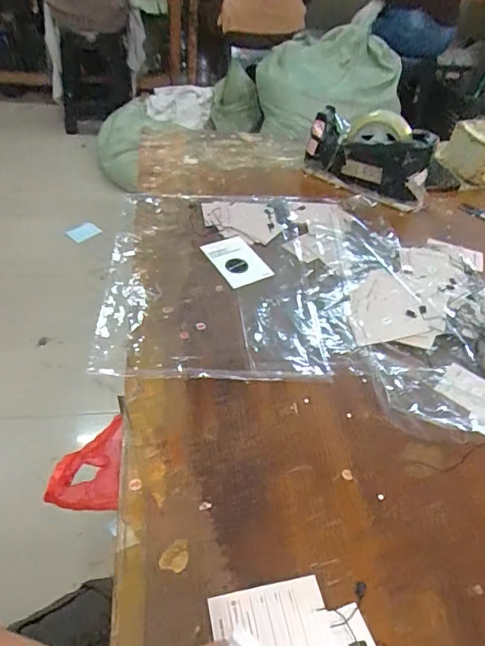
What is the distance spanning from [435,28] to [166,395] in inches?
94.49

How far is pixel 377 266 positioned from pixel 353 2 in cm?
189.5

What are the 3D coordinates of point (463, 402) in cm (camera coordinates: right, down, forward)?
(22.3, 8.0, 48.8)

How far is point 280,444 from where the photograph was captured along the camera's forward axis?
1.464 feet

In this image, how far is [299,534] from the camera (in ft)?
1.27

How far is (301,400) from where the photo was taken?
48.3 cm

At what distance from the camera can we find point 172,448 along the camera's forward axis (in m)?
0.43

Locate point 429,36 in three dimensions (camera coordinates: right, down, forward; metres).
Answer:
(0.864, -1.323, 2.227)

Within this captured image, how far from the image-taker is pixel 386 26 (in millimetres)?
2113

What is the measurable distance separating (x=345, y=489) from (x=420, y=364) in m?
0.17

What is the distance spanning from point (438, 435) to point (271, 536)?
19.5cm

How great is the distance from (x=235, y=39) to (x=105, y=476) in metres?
1.80

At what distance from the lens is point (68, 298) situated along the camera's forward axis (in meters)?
1.54

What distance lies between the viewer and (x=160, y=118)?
6.588ft

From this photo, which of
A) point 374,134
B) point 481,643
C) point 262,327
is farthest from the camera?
point 374,134

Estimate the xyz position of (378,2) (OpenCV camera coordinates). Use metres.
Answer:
(0.589, -1.382, 2.084)

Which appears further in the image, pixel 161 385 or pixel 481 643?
pixel 161 385

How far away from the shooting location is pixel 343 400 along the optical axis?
0.49 metres

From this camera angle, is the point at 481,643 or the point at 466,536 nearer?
the point at 481,643

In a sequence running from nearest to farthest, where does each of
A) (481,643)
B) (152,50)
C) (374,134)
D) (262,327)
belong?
(481,643) → (262,327) → (374,134) → (152,50)

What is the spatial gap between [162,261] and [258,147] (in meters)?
0.37

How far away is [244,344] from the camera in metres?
0.52

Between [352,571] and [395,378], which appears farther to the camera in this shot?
[395,378]
